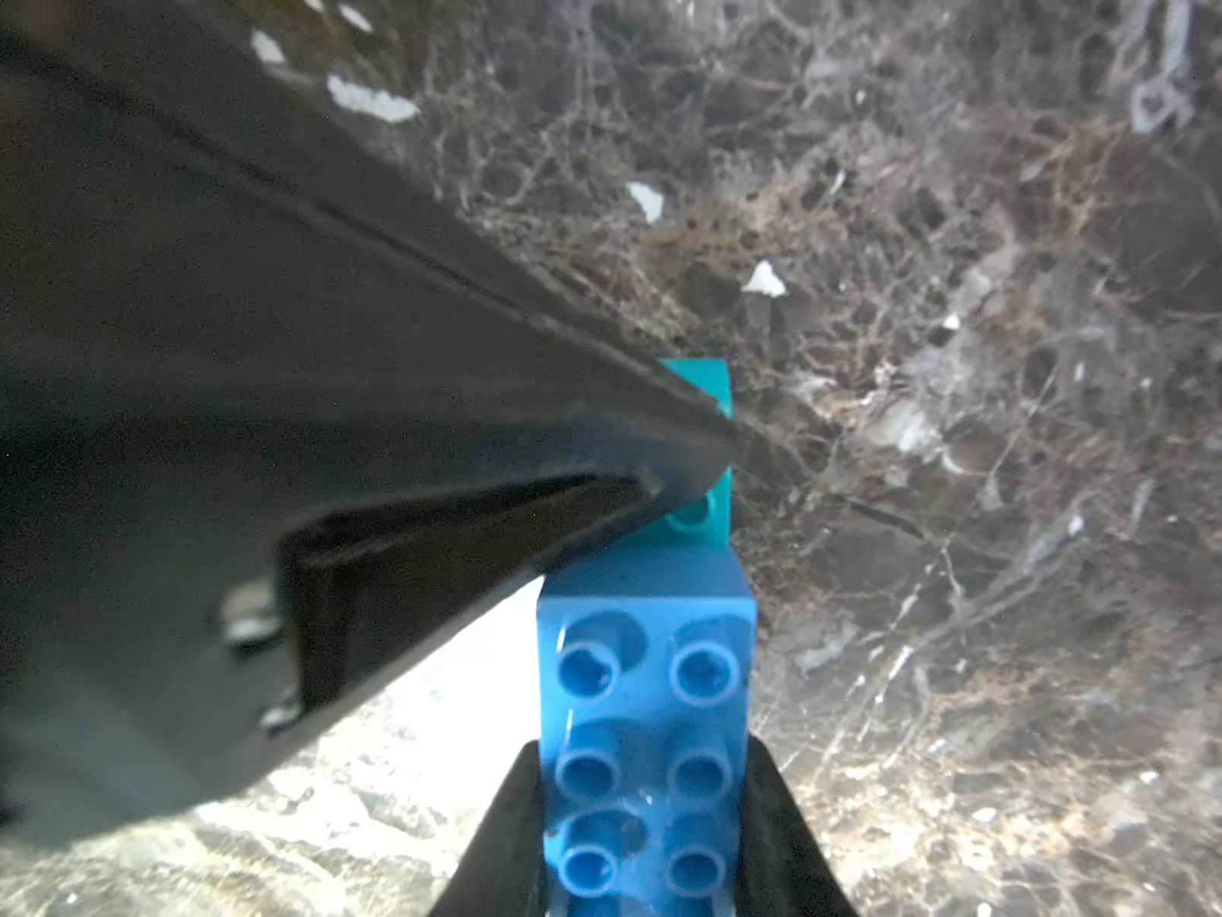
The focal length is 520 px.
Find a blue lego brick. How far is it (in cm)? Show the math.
Location: (648, 616)
Opposite edges: (542, 730), (746, 730)
Size in the image = 746 - 542 = 204 px
True size: about 3.0 cm
Depth = focal length * true size / size in the image = 520 * 3.0 / 204 = 7.6 cm
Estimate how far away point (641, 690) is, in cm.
7.5
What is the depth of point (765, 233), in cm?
10.4
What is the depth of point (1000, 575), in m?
0.114
